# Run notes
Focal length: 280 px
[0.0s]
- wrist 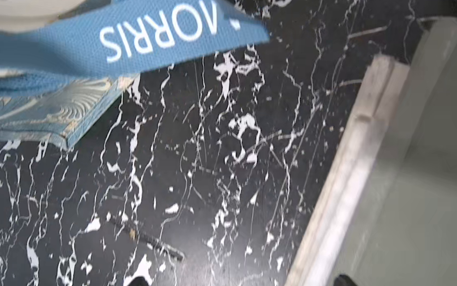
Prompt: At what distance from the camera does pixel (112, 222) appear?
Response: 287 mm

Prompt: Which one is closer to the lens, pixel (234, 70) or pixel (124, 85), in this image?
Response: pixel (234, 70)

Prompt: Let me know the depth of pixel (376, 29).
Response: 200 mm

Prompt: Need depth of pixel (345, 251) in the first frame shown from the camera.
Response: 183 mm

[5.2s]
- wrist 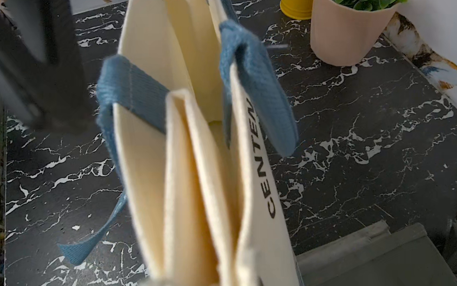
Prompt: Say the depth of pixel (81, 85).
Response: 68 mm

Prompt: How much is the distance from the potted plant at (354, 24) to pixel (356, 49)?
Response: 56 mm

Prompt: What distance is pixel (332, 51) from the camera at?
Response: 468 mm

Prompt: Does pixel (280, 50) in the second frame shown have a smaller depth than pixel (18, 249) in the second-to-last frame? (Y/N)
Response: N

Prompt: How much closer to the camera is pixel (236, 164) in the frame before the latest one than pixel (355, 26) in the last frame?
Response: 164 mm

